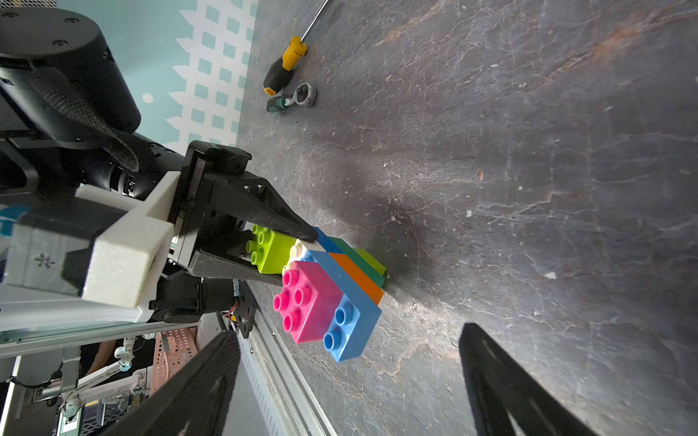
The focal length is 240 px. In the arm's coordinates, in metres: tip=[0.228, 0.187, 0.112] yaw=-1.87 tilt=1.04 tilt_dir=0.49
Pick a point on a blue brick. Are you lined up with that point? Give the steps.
Blue brick: at (357, 314)
Where the gripper would land, going straight down: (344, 350)
Offset right in the image ≈ -0.027 m (measured parallel to the ground, though from here the point appears right of the landing spot)
Offset up in the image ≈ 0.005 m
Image right, in the arm's axes = (cos(yaw), sin(yaw)) = (cos(-1.87), sin(-1.87)) = (-0.295, -0.956)
Image up, in the arm's axes = (-sin(yaw), cos(yaw)) = (0.956, -0.295)
Move = offset right × image right + offset up × image up = -0.027 × (-0.295, -0.956) + 0.005 × (0.956, -0.295) = (0.013, 0.024) m
New position = tip + move = (0.228, 0.187) + (0.013, 0.024) = (0.241, 0.211) m
Length of the move = √(0.013² + 0.024²) = 0.027 m
Lined up (within 0.02 m)? 0.027 ≥ 0.02, so no
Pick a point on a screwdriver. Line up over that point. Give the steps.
Screwdriver: at (280, 75)
Where the gripper would land, going straight down: (344, 350)
Offset right in the image ≈ -0.261 m
Offset up in the image ≈ 0.310 m
Image right, in the arm's axes = (cos(yaw), sin(yaw)) = (cos(-1.87), sin(-1.87)) = (-0.295, -0.956)
Image up, in the arm's axes = (-sin(yaw), cos(yaw)) = (0.956, -0.295)
Move = offset right × image right + offset up × image up = -0.261 × (-0.295, -0.956) + 0.310 × (0.956, -0.295) = (0.373, 0.158) m
New position = tip + move = (0.228, 0.187) + (0.373, 0.158) = (0.601, 0.345) m
Length of the move = √(0.373² + 0.158²) = 0.405 m
Already lined up (within 0.02 m)? 0.405 ≥ 0.02, so no
